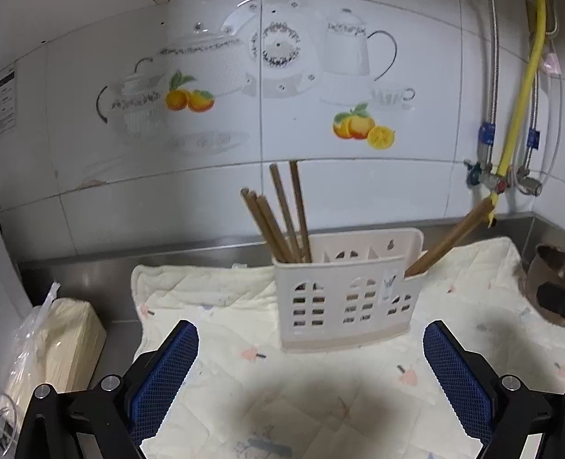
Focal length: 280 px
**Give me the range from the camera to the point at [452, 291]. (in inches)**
Roughly 17.0 inches from the viewpoint.

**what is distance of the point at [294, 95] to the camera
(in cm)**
Looks like 34.3 centimeters.

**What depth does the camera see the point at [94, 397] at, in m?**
The depth is 0.058 meters.

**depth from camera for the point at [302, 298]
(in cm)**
30.8 centimeters or so.

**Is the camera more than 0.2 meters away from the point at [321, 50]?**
yes

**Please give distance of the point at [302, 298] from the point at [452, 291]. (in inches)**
That's roughly 12.3 inches.

